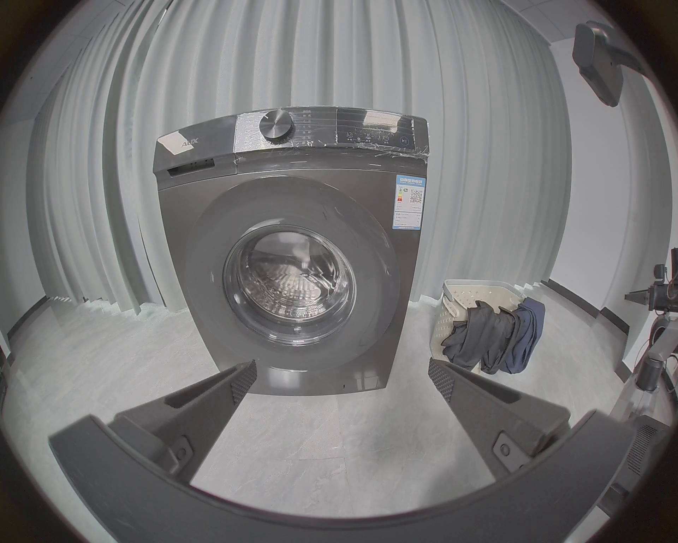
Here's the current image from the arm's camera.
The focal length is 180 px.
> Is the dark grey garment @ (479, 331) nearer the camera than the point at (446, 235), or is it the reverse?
dark grey garment @ (479, 331)
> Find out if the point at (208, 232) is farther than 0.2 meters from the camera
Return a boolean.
true
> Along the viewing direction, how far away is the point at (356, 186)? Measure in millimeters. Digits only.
325
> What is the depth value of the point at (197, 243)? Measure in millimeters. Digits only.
312
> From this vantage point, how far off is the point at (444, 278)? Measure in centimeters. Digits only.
108.8
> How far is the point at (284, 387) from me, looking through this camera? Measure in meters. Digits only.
0.553
